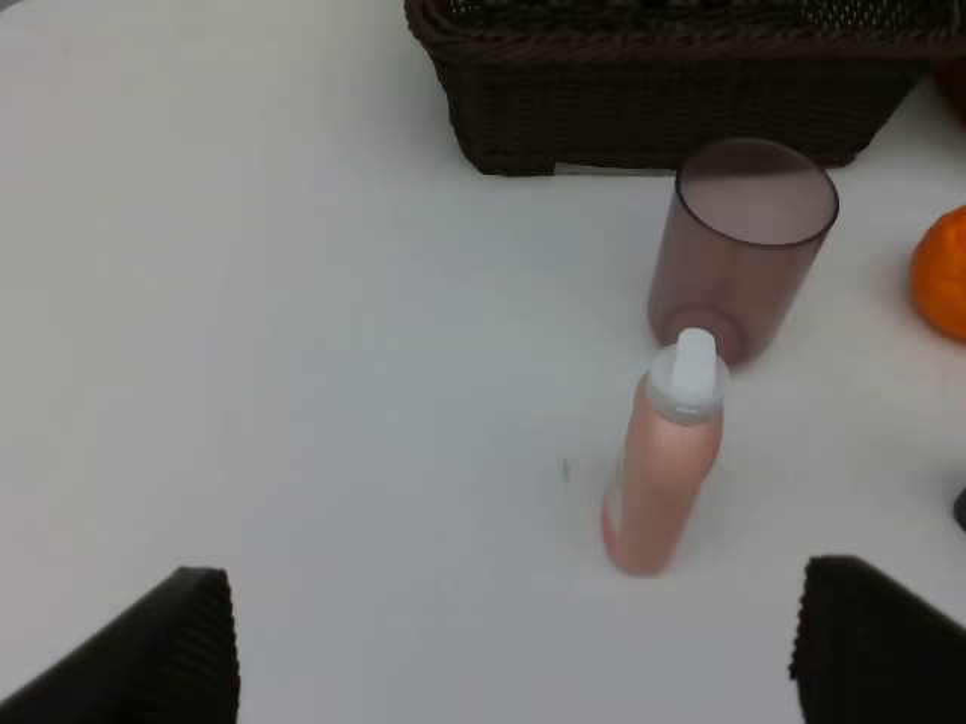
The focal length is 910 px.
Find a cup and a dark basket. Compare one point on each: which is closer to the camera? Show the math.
Cup: at (747, 242), depth: about 37.8 cm
Dark basket: at (664, 89), depth: about 47.7 cm
Depths: 37.8 < 47.7
Closer to the camera: cup
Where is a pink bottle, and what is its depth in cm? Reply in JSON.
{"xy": [664, 469], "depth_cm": 33.5}
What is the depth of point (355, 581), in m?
0.39
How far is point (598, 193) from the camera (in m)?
0.54
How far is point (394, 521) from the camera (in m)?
0.41
